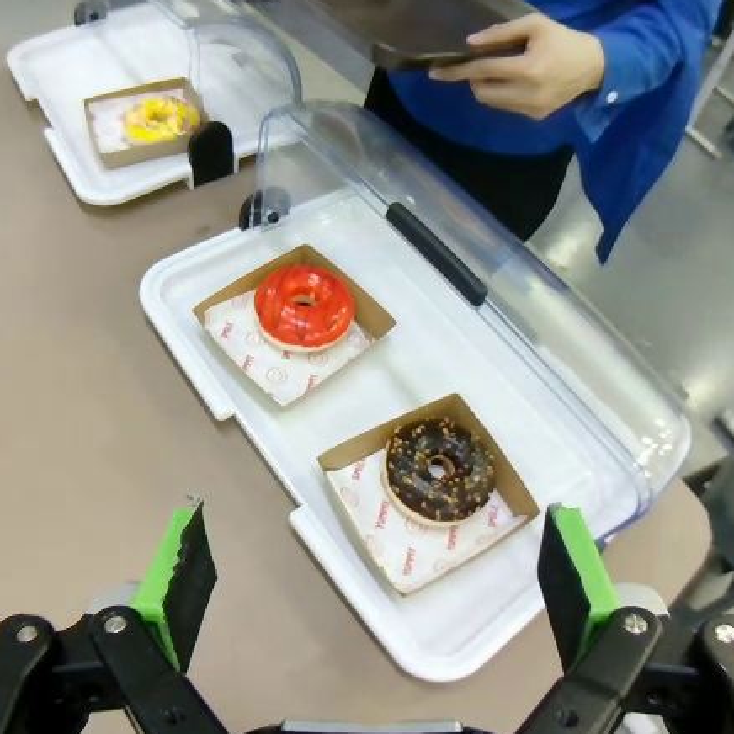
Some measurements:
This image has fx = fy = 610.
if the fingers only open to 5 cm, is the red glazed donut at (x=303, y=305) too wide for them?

Yes.

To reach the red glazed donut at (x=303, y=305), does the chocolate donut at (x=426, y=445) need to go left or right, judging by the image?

Left.

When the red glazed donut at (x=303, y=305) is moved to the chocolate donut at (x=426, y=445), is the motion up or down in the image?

Down.

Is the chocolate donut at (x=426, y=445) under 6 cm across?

No.

